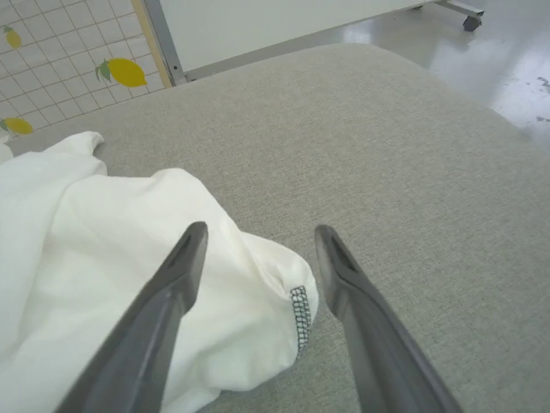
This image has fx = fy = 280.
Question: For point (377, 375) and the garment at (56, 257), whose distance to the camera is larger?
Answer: garment at (56, 257)

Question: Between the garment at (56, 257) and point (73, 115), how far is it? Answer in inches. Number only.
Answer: 31.9

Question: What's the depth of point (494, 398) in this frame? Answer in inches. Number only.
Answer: 6.0

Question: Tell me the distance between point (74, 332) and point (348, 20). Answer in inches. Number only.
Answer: 52.0

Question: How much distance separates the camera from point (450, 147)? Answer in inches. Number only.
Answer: 10.4

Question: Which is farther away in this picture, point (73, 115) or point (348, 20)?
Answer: point (348, 20)

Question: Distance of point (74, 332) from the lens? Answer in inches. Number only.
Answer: 5.2

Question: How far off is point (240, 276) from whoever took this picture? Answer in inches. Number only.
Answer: 5.8

